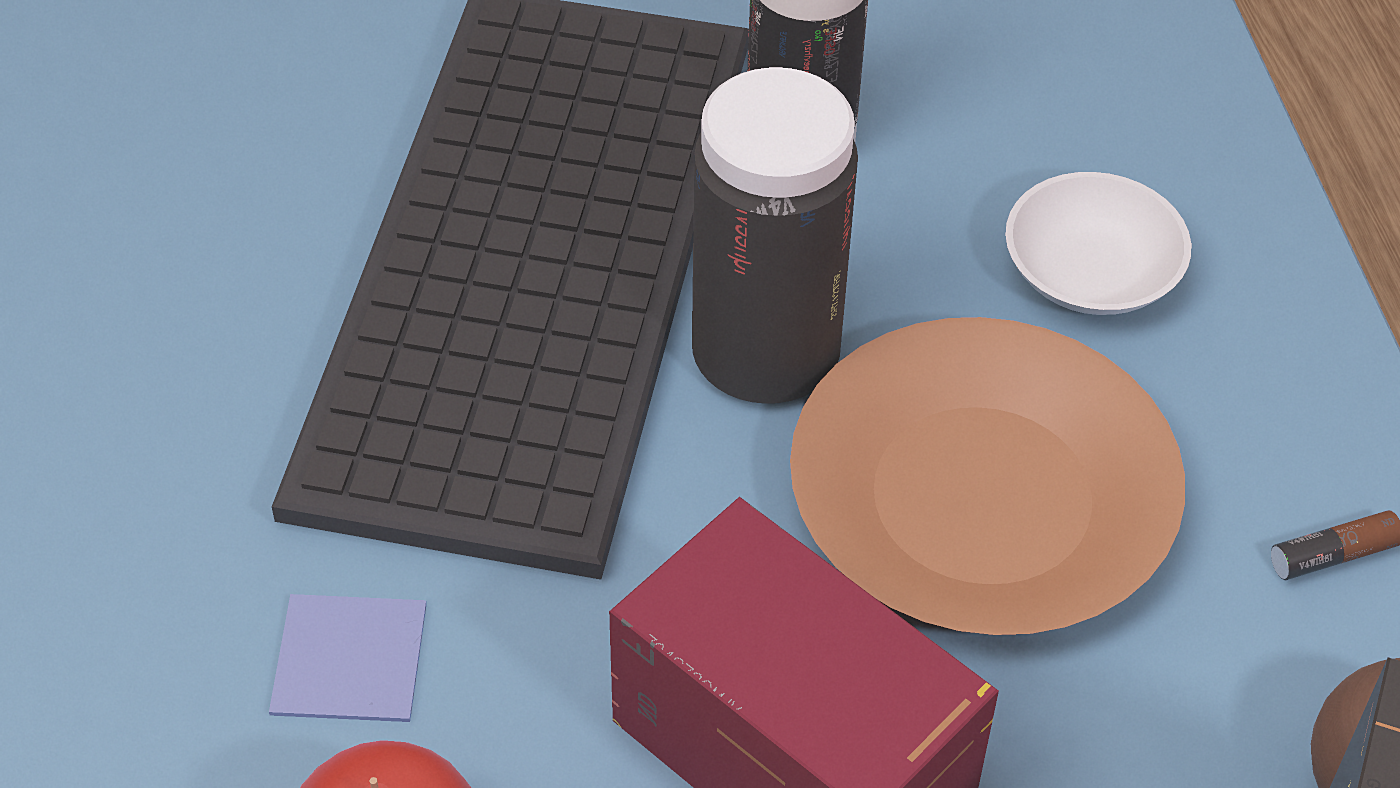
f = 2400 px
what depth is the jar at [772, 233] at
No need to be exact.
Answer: Around 88 cm
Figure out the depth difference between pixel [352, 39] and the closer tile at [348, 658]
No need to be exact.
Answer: Around 21 cm
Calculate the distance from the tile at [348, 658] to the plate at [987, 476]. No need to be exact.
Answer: Around 26 cm
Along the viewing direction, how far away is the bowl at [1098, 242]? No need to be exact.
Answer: Around 102 cm
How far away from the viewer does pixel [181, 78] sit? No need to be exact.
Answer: Around 108 cm
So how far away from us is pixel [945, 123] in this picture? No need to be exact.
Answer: Around 107 cm
